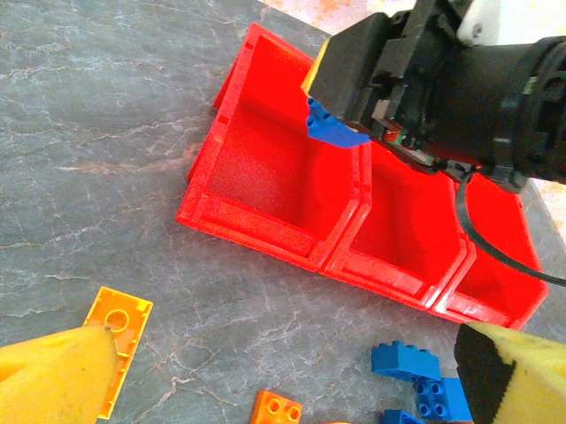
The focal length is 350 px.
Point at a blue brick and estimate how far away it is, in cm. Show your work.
Position in the image: (403, 362)
Endpoints: (371, 352), (439, 371)
Apparent span = √((439 - 371)² + (371 - 352)²) = 71 px
Real span ≈ 5.8 cm
Distance from the camera = focal length · real span / apparent span = 350 · 5.8 / 71 = 28.6 cm
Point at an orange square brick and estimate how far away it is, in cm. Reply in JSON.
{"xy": [274, 410], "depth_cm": 23.4}
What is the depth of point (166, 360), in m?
0.225
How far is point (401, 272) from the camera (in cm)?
30.3
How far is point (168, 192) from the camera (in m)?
0.278
